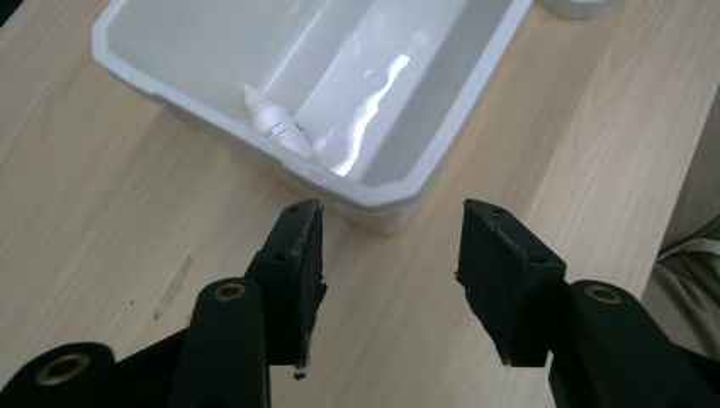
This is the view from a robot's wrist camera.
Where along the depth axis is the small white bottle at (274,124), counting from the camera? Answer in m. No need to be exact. 0.26
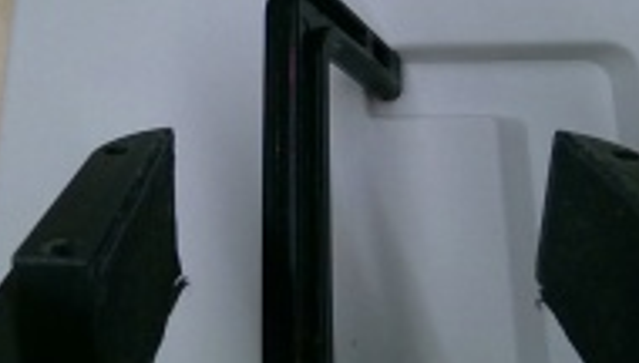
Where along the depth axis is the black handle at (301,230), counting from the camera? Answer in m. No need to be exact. 0.09
